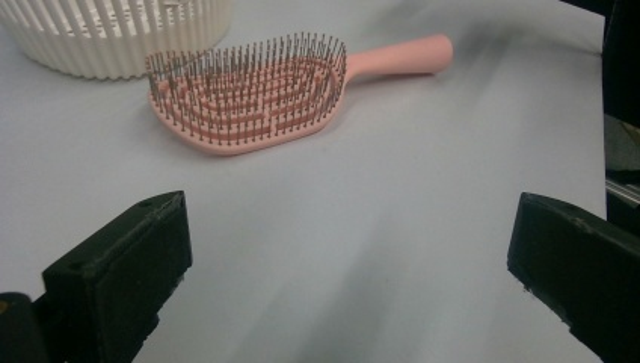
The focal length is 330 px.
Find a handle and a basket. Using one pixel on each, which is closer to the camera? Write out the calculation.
Handle: at (420, 56), depth ≈ 25.1 cm
Basket: at (92, 38), depth ≈ 18.5 cm
Compare the depths: 18.5 < 25.1
Closer to the camera: basket
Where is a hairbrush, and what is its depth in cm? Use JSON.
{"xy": [245, 97], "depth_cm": 20.4}
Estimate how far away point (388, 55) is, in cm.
24.3
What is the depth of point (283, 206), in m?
0.17
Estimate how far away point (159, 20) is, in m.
0.20
